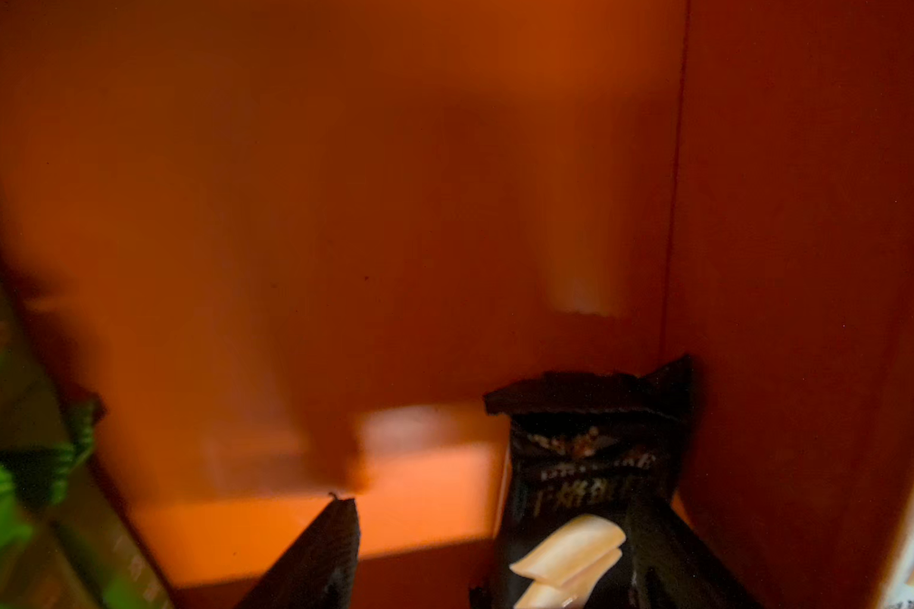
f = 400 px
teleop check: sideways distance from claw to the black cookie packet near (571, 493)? 0.7in to the right
